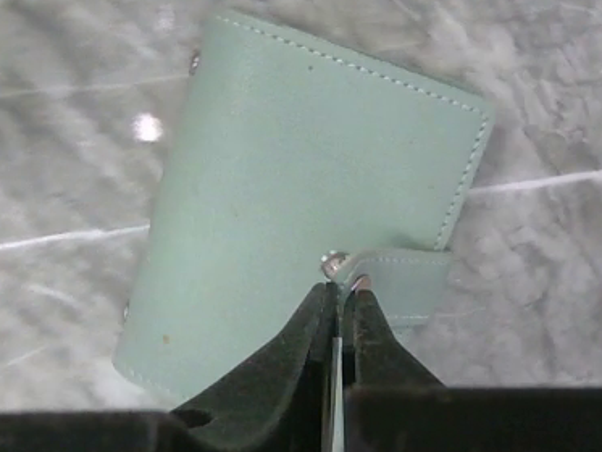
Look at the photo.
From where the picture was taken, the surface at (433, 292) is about 7 inches away.
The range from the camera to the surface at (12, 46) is 7 inches.
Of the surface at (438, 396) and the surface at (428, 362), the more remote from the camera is the surface at (428, 362).
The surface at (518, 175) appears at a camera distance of 7 inches.
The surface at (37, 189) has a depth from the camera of 7 inches.
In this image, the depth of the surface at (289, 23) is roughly 7 inches.
